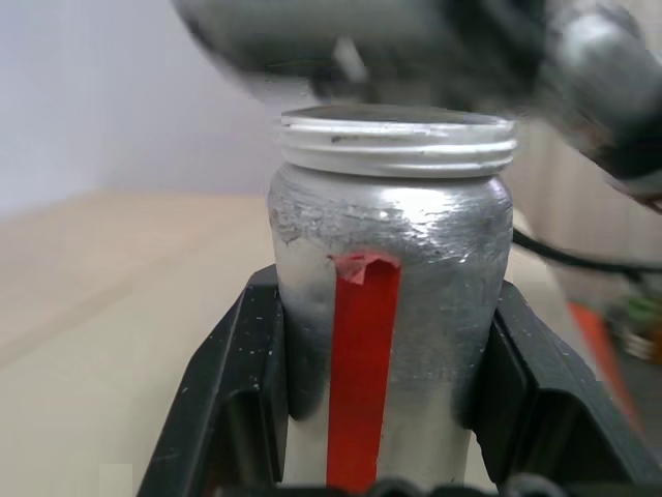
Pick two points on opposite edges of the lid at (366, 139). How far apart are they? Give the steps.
True size ≈ 3.5 cm
Edges: (280, 135), (514, 147)
Size in the image = sqrt((514 - 280)^2 + (147 - 135)^2) = 234 px
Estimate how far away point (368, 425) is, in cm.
6.8
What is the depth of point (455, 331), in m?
0.064
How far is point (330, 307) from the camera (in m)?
0.064
